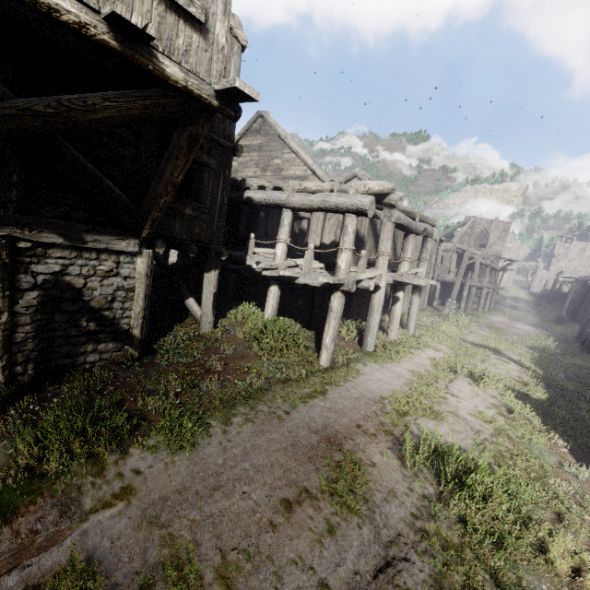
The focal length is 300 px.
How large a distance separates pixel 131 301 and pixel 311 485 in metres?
5.35

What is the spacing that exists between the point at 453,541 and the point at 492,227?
4867 centimetres

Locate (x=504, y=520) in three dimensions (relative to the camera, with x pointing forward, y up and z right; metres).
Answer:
(4.32, -3.30, 3.07)

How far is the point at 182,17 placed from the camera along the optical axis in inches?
164

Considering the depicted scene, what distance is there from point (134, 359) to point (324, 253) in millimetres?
7095

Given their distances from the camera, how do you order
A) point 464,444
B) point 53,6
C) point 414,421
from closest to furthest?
1. point 53,6
2. point 464,444
3. point 414,421

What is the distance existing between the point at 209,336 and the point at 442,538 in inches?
277

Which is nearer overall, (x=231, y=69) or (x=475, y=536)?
(x=475, y=536)

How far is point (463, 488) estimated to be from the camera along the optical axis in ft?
14.8

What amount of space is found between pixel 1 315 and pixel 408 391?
28.1 feet

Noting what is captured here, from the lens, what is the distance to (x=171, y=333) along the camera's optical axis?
28.8 feet

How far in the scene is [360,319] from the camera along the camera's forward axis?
46.6 ft

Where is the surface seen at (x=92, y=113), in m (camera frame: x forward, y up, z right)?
(4.14, 2.55, -2.84)

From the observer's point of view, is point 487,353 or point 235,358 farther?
point 487,353

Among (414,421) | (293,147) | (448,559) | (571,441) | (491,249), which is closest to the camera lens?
(448,559)

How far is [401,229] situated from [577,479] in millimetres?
8033

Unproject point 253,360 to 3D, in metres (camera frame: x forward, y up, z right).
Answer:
(7.84, -1.75, -1.11)

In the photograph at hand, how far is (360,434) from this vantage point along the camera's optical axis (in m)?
5.54

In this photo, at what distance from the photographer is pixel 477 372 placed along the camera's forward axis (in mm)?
9367

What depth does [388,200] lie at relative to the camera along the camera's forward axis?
9.91 metres

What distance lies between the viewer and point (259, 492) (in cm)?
400

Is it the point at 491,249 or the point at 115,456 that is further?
the point at 491,249

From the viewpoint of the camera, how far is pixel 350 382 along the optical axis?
733 centimetres
